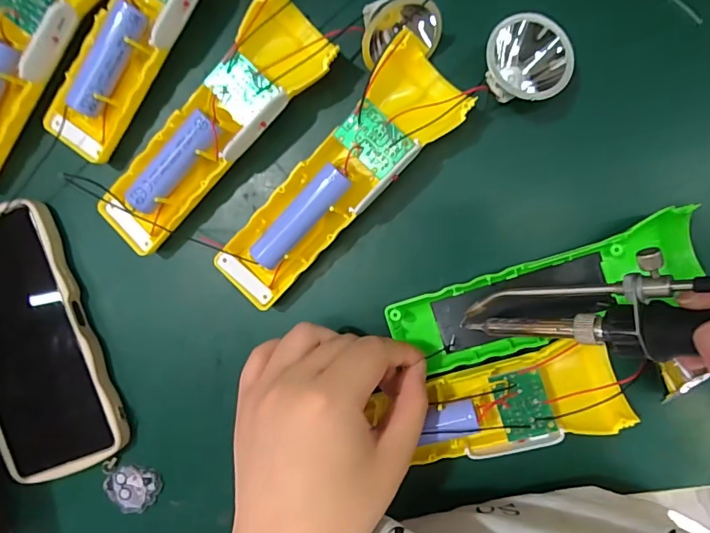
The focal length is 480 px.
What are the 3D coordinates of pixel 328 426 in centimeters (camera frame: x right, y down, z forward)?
(-1.1, 6.4, 19.0)

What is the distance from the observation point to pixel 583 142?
516 millimetres

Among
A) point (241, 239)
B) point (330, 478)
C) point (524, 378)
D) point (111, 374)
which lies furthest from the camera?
point (111, 374)

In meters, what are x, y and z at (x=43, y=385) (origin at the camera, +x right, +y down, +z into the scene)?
(-0.210, 0.081, 0.321)

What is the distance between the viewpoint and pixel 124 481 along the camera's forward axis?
11.85 inches

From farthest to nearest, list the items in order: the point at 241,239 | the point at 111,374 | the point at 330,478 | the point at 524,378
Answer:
the point at 111,374
the point at 241,239
the point at 524,378
the point at 330,478

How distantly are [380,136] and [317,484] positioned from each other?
16.7 centimetres

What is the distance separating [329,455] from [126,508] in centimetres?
18.9

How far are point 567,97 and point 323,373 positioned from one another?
7.71 inches

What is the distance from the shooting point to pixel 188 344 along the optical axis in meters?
0.301

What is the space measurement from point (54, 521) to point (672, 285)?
37.1cm

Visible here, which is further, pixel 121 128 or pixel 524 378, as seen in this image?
pixel 121 128

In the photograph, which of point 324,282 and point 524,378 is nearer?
point 524,378

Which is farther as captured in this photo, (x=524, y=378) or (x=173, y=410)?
(x=173, y=410)

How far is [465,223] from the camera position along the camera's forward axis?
1.806ft

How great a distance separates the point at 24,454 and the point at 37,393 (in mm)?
38

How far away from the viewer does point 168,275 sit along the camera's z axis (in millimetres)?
297

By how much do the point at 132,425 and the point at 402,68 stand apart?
27.1 centimetres

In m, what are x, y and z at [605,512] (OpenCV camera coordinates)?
(0.113, 0.111, 0.214)

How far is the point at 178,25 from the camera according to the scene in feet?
0.881

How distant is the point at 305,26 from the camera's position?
271 mm

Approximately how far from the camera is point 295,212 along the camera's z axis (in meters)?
0.252

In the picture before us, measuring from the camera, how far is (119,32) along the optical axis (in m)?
0.257
